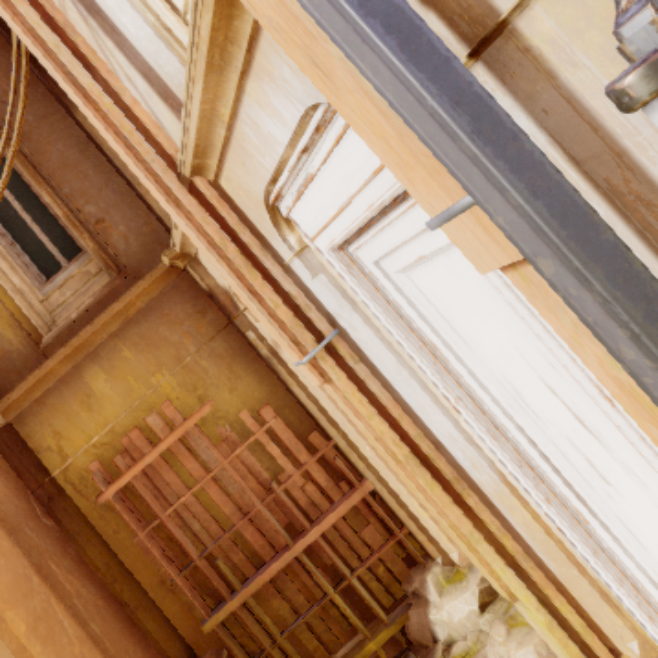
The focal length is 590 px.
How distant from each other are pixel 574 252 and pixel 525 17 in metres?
0.52

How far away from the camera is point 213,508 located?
6.42 metres

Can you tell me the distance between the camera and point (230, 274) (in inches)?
147

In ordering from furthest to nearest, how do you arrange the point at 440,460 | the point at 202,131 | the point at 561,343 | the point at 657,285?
1. the point at 440,460
2. the point at 202,131
3. the point at 561,343
4. the point at 657,285

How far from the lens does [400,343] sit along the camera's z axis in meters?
3.58

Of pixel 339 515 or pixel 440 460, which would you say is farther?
pixel 339 515

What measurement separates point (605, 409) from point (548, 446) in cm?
75

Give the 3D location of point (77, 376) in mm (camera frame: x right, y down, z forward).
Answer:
(-2649, 461, 6234)

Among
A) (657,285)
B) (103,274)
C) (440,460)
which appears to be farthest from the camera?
(103,274)

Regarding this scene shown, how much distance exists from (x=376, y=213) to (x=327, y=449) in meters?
3.90

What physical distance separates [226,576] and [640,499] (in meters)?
4.43

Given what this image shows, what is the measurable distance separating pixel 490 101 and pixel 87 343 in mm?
5788

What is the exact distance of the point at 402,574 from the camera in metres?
6.49

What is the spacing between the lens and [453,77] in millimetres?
1094

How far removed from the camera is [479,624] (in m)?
5.81

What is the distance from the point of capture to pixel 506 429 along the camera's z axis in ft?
11.5

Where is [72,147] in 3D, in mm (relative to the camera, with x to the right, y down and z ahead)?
(-2865, -2027, 6174)

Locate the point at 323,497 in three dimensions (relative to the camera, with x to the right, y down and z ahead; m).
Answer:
(-0.07, 1.66, 6.39)

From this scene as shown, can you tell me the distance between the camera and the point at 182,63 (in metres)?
3.59

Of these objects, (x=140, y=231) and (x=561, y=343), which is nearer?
(x=561, y=343)

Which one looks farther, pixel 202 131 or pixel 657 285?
pixel 202 131

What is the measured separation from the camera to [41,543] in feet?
19.1

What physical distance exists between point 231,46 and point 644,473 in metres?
2.62
